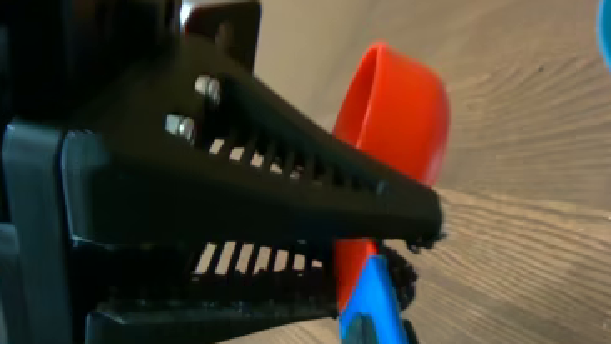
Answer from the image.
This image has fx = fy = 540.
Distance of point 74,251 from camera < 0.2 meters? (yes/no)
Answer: Yes.
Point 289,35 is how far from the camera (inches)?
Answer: 37.1 inches.
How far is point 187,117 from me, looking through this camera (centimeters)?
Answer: 11.4 centimeters.
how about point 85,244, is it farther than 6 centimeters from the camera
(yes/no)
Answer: Yes.
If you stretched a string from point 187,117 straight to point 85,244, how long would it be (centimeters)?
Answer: 3.2 centimeters.
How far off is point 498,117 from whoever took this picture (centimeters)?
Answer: 45.0 centimeters.
